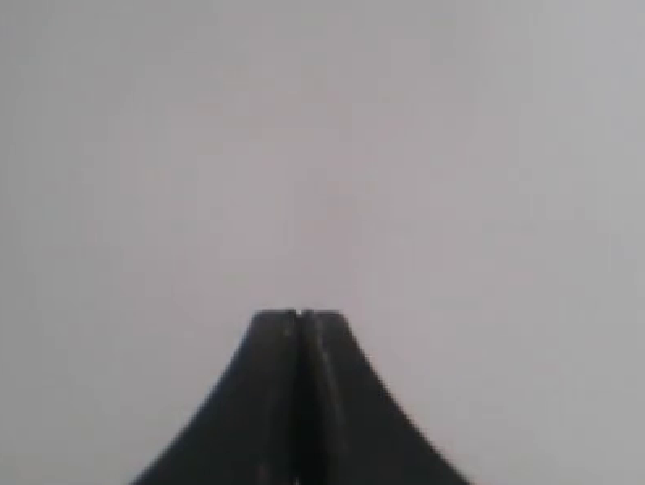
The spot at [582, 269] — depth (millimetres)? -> 709 millimetres
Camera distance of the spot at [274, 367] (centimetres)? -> 9.9 centimetres
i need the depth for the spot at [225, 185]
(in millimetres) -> 669 millimetres
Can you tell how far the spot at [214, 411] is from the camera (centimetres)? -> 8.9 centimetres
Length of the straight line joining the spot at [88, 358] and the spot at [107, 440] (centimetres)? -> 7.1 centimetres
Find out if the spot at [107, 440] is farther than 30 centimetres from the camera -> yep
